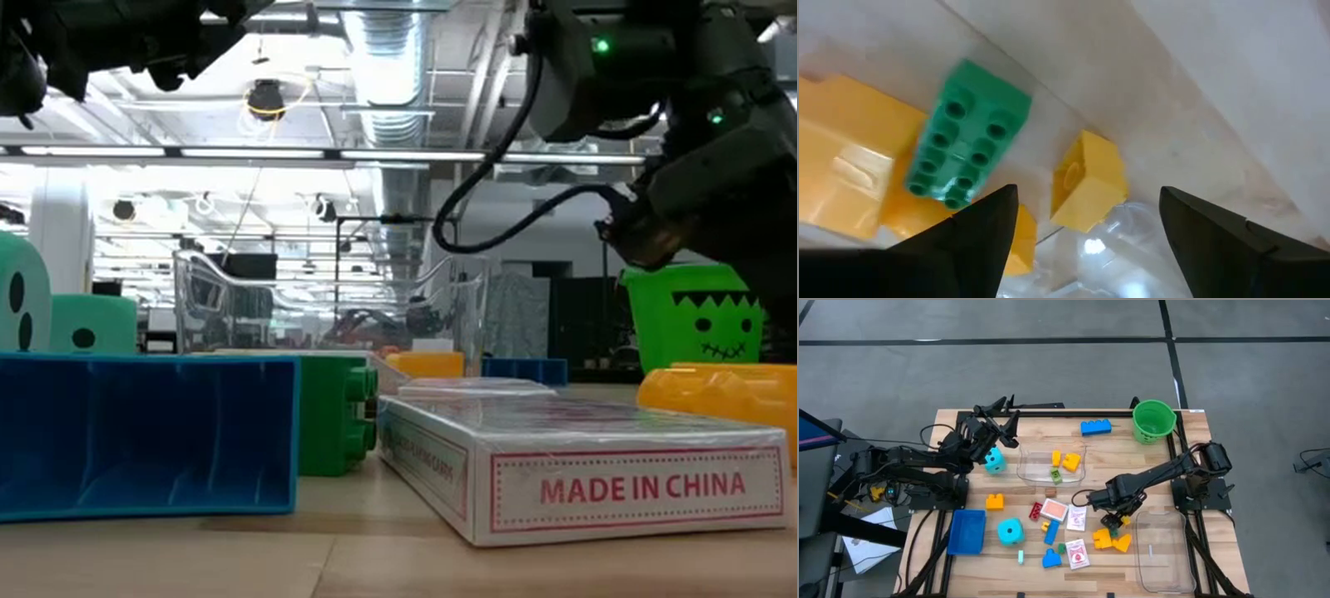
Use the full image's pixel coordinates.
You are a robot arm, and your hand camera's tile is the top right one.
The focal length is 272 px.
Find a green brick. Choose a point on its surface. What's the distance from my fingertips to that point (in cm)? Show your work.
Where the fingertips would meet: at (1091, 195), depth ~ 10.9 cm
Green brick: at (965, 132), depth ~ 10.5 cm
Ahead = object depth - fingertip depth = 10.5 - 10.9 = -0.4 cm
Right of the fingertips ~ -4.9 cm
Down from the fingertips ~ -2.5 cm
Distance = sqrt(ahead**2 + right**2 + down**2) = sqrt((-0.4)**2 + (-4.9)**2 + (-2.5)**2) = 5.5 cm
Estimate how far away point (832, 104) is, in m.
0.100
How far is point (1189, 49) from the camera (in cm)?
10.3
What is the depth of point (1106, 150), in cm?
12.4
